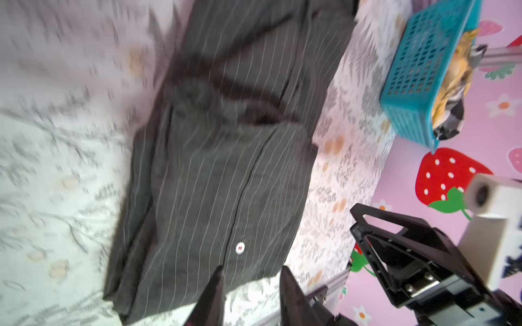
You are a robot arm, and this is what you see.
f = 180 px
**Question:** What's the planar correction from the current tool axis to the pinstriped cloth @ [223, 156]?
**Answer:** Shift 1.0 inches to the left and 1.0 inches up.

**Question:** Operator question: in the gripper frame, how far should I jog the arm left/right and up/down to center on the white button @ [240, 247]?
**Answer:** In the tool frame, pointing the fingers straight at the white button @ [240, 247] calls for a shift of 0.6 inches to the left and 3.2 inches down.

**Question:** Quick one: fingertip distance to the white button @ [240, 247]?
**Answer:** Close to 4.9 inches.

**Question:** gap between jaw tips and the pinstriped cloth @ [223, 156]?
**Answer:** I'd put it at 3.8 inches.

